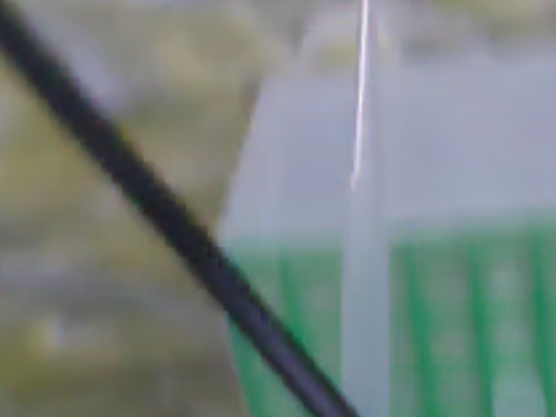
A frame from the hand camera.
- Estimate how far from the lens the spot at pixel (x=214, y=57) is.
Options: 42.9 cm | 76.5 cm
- 42.9 cm
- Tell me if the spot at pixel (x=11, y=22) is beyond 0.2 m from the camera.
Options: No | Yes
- Yes
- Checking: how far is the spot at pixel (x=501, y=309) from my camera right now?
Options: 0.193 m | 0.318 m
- 0.318 m
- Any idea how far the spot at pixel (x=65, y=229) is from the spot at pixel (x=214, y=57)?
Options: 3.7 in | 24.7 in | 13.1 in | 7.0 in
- 3.7 in
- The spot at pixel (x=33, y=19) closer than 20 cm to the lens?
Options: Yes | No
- No
